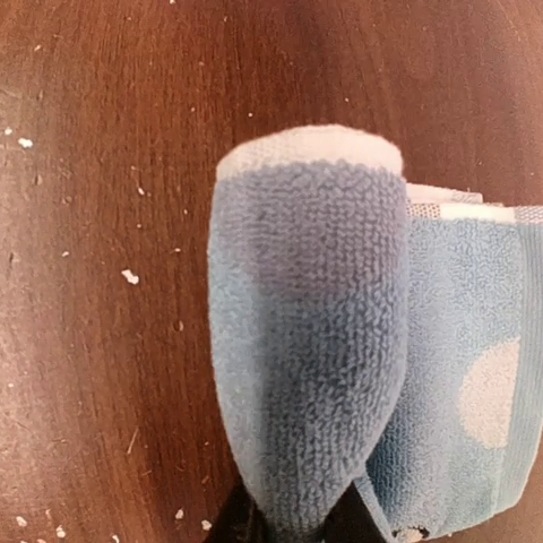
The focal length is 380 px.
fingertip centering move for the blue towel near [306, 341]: 0.1 cm to the right, 5.0 cm up
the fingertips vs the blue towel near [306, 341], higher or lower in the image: lower
